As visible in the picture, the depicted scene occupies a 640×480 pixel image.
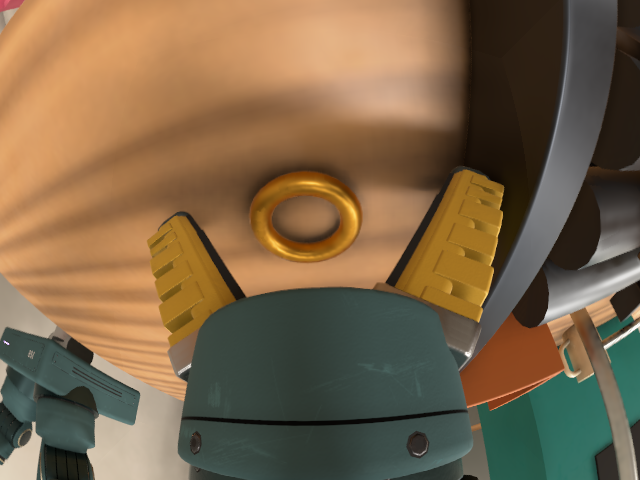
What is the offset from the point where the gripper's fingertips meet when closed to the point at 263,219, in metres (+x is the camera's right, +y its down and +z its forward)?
(-0.028, 0.002, 0.013)

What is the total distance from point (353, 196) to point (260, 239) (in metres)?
0.054

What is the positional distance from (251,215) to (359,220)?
54 mm

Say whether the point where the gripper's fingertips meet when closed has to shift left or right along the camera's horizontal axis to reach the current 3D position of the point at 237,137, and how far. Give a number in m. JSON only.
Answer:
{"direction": "left", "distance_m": 0.037}

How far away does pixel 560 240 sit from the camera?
115 millimetres

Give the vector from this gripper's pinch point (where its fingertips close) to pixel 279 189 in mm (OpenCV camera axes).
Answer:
(-18, -11, 2)

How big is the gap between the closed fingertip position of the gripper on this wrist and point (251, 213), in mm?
36

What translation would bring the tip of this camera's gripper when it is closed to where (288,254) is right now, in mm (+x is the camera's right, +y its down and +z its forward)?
(-17, 20, 32)

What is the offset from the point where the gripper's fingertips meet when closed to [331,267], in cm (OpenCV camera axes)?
(0.8, 3.0, 5.8)

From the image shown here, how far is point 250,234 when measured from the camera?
0.153m

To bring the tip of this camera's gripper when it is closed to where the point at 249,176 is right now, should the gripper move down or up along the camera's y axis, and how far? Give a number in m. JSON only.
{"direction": "up", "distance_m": 0.019}

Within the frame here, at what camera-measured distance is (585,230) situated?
0.302 ft

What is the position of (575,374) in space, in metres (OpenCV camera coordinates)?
(0.463, 0.244, 0.283)

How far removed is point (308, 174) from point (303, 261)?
55 mm

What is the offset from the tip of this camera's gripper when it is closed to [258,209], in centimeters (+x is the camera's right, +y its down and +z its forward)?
(-2.9, -0.3, 0.9)

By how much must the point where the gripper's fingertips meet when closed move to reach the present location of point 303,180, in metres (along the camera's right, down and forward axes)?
(-0.007, -0.015, -0.001)

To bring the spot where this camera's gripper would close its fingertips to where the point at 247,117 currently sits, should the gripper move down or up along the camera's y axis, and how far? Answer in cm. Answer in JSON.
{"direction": "up", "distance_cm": 4.1}

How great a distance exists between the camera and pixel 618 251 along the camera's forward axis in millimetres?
87

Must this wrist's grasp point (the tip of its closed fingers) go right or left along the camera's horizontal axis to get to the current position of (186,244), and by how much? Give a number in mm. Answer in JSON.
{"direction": "left", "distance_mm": 50}

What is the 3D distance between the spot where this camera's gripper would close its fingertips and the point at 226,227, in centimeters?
6.2
